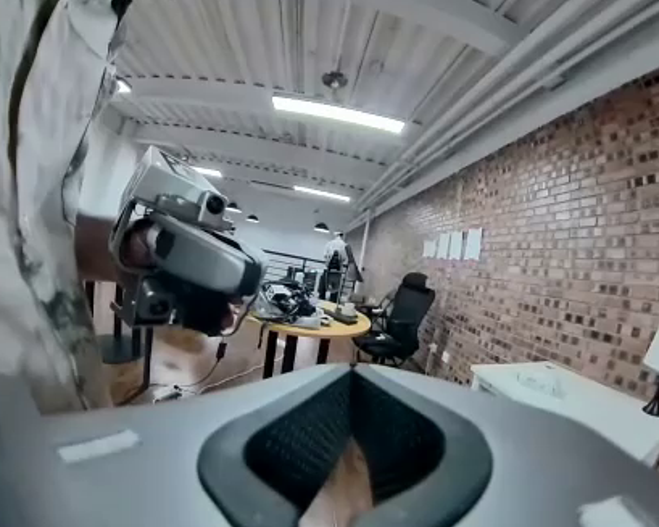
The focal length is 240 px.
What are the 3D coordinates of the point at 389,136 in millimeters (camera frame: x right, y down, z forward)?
(720, -1574, 2711)

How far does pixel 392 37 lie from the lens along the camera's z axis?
56.02 inches

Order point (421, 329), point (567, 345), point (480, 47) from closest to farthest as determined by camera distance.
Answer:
point (567, 345) → point (480, 47) → point (421, 329)

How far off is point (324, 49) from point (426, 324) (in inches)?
117.18

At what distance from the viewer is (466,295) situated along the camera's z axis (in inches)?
76.80

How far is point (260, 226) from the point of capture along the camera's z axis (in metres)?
5.08

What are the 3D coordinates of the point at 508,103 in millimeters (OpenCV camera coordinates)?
(1282, -1156, 1282)

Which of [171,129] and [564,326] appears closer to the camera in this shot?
[564,326]

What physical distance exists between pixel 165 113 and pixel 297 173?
264.5cm

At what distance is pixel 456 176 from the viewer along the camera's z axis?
235.8 cm

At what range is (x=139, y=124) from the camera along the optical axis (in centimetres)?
377.3

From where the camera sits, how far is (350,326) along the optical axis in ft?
4.87

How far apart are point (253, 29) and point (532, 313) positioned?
3072mm

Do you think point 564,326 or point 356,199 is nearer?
point 564,326

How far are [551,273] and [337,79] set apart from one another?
1.91 m

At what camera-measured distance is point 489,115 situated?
1.49 m

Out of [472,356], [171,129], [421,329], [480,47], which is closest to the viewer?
[480,47]

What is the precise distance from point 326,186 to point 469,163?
3.13m

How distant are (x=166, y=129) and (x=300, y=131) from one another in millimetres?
2723

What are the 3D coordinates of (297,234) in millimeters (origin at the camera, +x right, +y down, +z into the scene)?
(-690, -614, 5141)

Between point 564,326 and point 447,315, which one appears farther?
point 447,315

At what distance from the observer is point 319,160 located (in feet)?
13.23

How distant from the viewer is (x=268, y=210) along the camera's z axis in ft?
16.45
